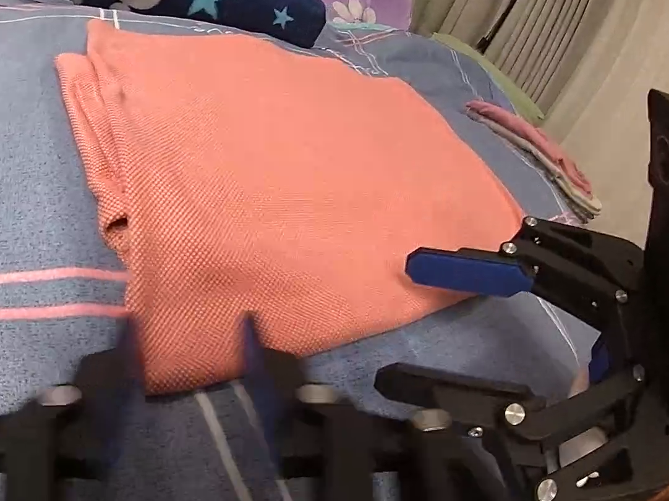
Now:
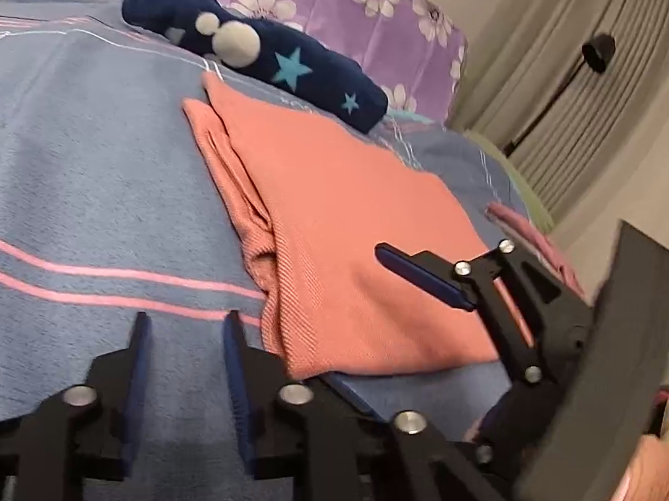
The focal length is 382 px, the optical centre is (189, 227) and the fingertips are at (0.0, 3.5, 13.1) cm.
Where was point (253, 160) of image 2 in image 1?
[129, 105]
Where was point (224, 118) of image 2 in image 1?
[97, 64]
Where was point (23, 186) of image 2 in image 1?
out of view
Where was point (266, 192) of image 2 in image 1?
[126, 140]
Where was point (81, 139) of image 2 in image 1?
out of view
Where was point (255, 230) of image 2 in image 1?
[109, 192]
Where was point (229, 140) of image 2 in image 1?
[98, 87]
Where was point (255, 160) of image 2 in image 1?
[134, 104]
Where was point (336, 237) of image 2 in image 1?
[247, 181]
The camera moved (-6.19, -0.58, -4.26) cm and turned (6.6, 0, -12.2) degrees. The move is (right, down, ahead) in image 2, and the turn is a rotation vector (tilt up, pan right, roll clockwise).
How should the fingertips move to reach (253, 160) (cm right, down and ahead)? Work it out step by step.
Match in image 1: (129, 105)
Lens distortion: small
With the camera's turn undone = (129, 105) rotated by (-6.6, 0, 12.2) degrees = (153, 142)
Parallax in x = 153 − 253 = -100 px
Pixels from centre = 153 − 189 = -36 px
Depth = (focal length × move right − pixels from centre × move ahead) ÷ parallax = (382 × (-6.19) − (-36) × (-4.26)) ÷ (-100) = (-2364.58 − 153.36) ÷ (-100) = -2517.94 ÷ (-100) = 25.2 cm
Right of the camera = (x − centre x) × depth ÷ focal length = (253 − 189) × 25.2 ÷ 382 = 4.2 cm
Down from the camera = (y − centre y) × depth ÷ focal length = (160 − 227) × 25.2 ÷ 382 = -4.4 cm
From the fingertips = (right, down, depth) − fingertips = (4.2, -4.4, 25.2) − (0.0, 3.5, 13.1) = (4.2, -7.9, 12.1) cm
Between the fingers? no
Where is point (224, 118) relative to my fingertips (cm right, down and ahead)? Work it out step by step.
Match in image 1: (97, 64)
Lens distortion: large, but it mostly cancels out here
With the camera's turn undone = (97, 64) rotated by (-6.6, 0, 12.2) degrees = (131, 99)
Parallax in x = 131 − 224 = -93 px
Pixels from centre = 131 − 189 = -58 px
Depth = (focal length × move right − pixels from centre × move ahead) ÷ parallax = (382 × (-6.19) − (-58) × (-4.26)) ÷ (-93) = (-2364.58 − 247.08) ÷ (-93) = -2611.66 ÷ (-93) = 28.1 cm
Right of the camera ≈ 2.6 cm
Down from the camera ≈ -8.2 cm
From the fingertips = (right, down, depth) − fingertips = (2.6, -8.2, 28.1) − (0.0, 3.5, 13.1) = (2.6, -11.7, 15.0) cm
Between the fingers? no
